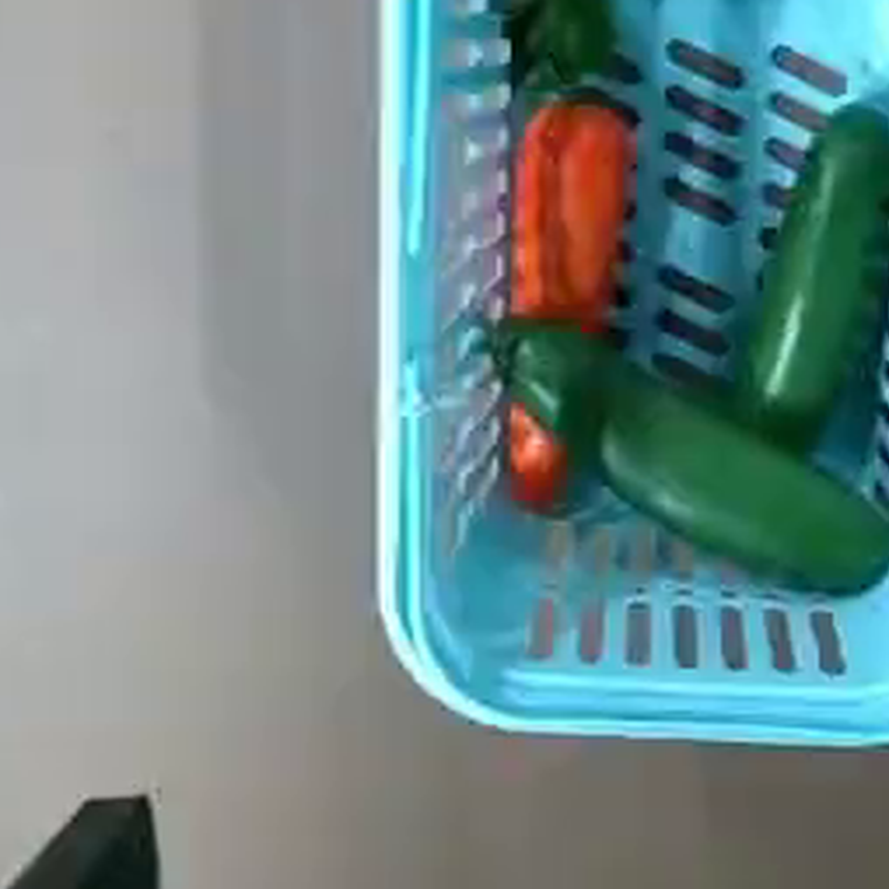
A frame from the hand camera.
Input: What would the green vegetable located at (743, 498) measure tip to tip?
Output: 16.4 cm
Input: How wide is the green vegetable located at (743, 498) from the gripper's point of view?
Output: 4.6 cm
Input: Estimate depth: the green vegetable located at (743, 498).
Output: 50.0 cm
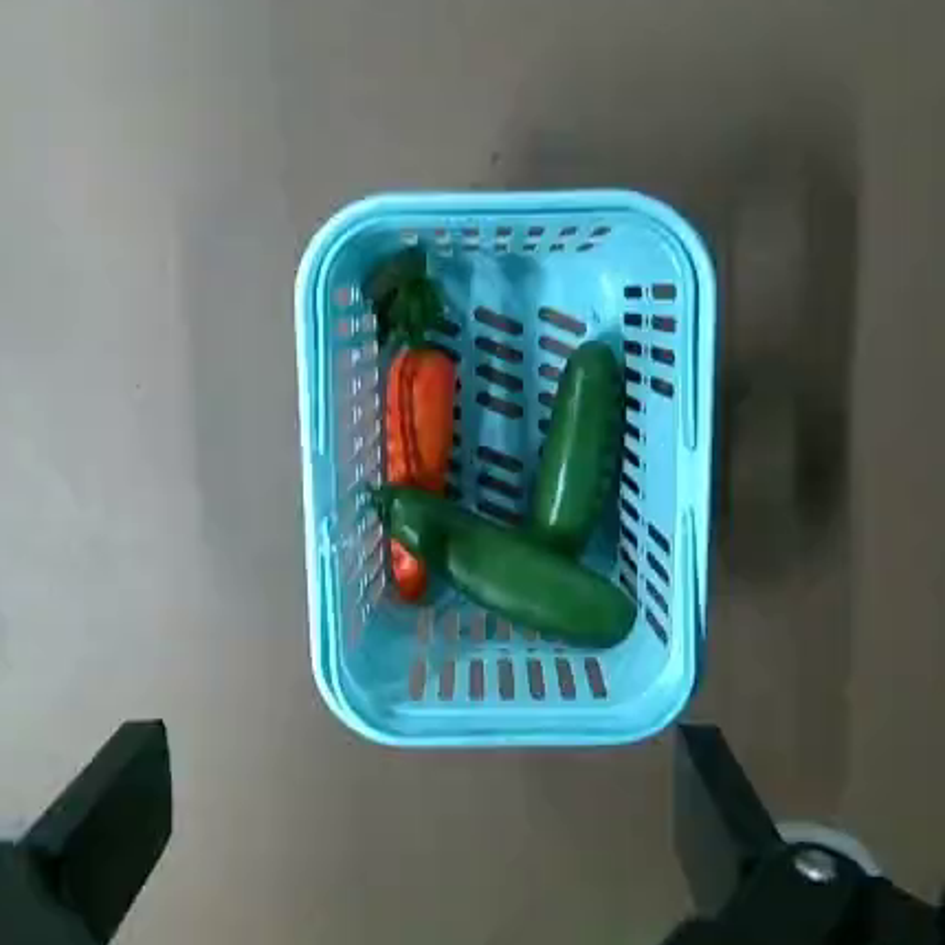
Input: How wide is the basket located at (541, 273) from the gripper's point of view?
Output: 19.8 cm
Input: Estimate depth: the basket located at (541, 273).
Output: 54.9 cm
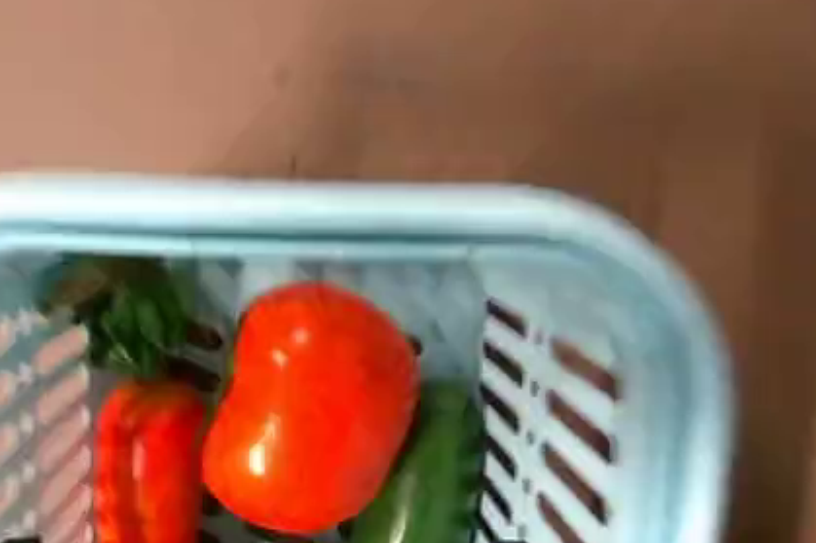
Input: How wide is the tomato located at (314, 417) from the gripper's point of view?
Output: 6.2 cm
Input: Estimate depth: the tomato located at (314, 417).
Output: 23.4 cm
